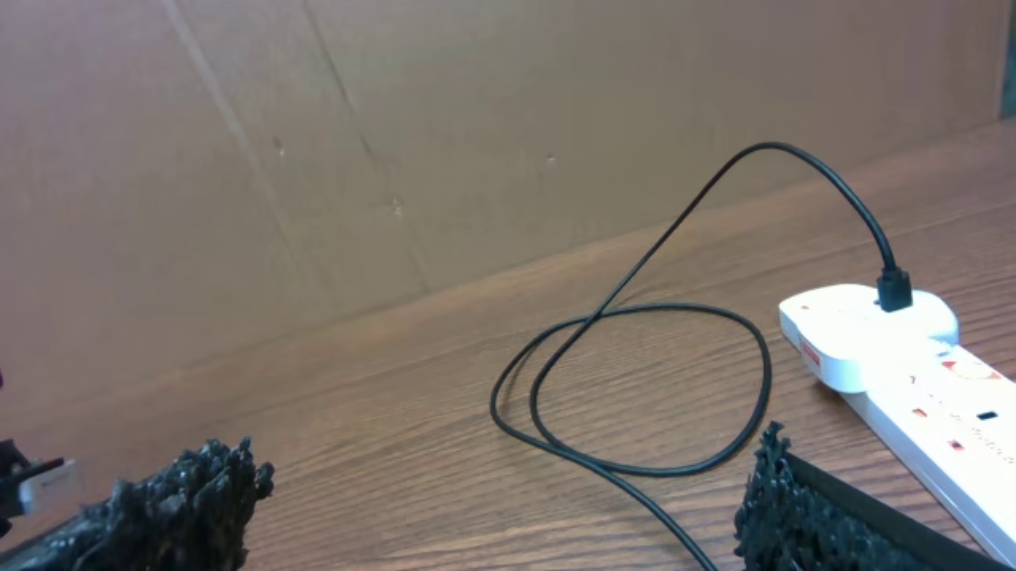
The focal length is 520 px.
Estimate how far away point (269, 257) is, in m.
0.657
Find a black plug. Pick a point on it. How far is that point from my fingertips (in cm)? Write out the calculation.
Where the fingertips would meet: pixel (502, 472), depth ~ 9.5 cm
Black plug: pixel (894, 283), depth ~ 26.8 cm
Ahead = object depth - fingertip depth = 26.8 - 9.5 = 17.3 cm
Right of the fingertips ~ 20.6 cm
Down from the fingertips ~ -3.5 cm
Total distance = sqrt(ahead**2 + right**2 + down**2) = sqrt(17.3**2 + 20.6**2 + (-3.5)**2) = 27.1 cm
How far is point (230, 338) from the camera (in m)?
0.711
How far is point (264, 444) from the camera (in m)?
0.481
